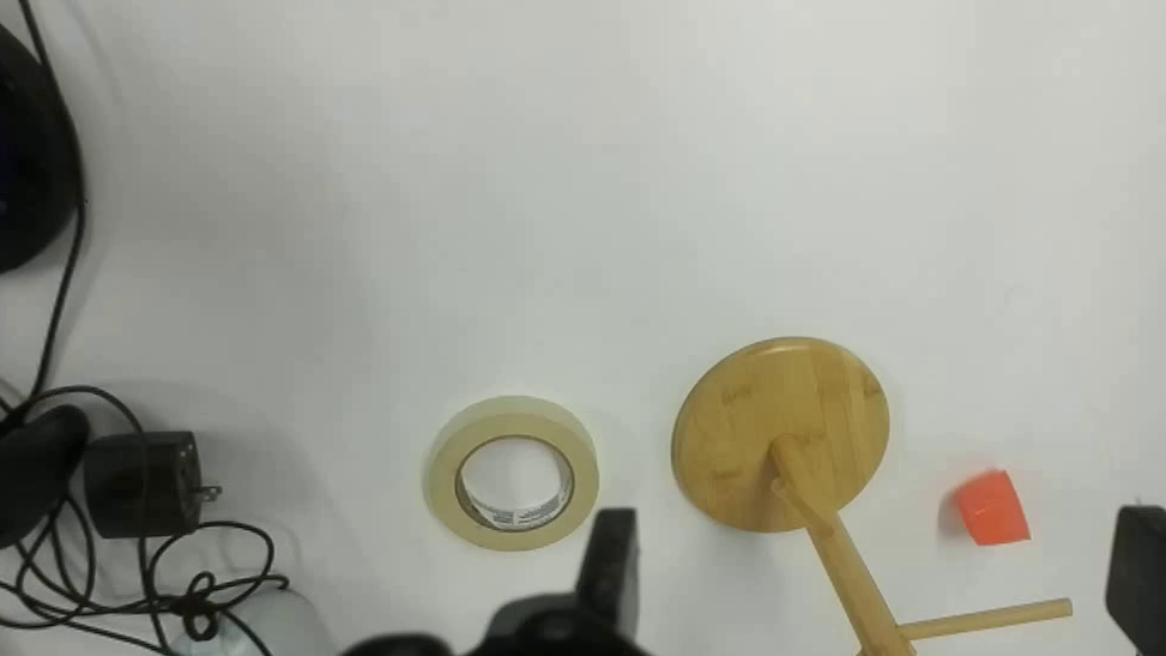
| distance from camera to the black controller | 0.517 meters |
| estimated width of the tape | 0.119 meters |
